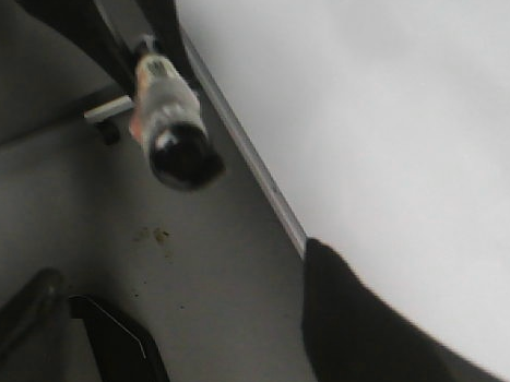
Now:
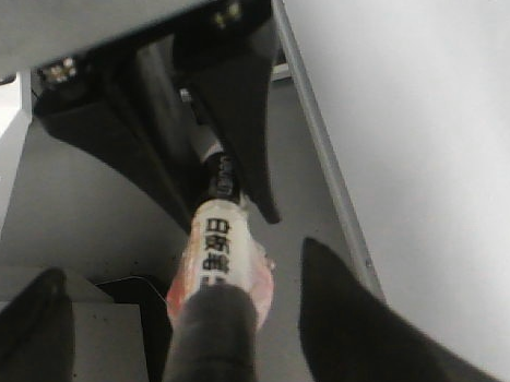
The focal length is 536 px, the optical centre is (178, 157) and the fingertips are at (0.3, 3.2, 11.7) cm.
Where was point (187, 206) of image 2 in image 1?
[130, 68]
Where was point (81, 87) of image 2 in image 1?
out of view
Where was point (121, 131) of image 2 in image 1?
[77, 3]
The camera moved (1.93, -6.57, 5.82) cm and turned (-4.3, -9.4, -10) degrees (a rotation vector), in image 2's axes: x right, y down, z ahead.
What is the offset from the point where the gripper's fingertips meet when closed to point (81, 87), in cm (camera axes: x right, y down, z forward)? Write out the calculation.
Match in image 1: out of view, so can't triangulate
Depth by eye ≈ 13.4 cm
Right of the camera = (x - centre x) · depth / focal length = (81 - 178) · 13.4 / 536 = -2.4 cm
Down from the camera = (y - centre y) · depth / focal length = (87 - 157) · 13.4 / 536 = -1.8 cm
Offset = (right, down, depth) - fingertips = (-2.4, -1.8, 13.4) - (0.3, 3.2, 11.7) = (-2.7, -5.0, 1.7) cm
If I closed now, would that point be between the fingertips? no
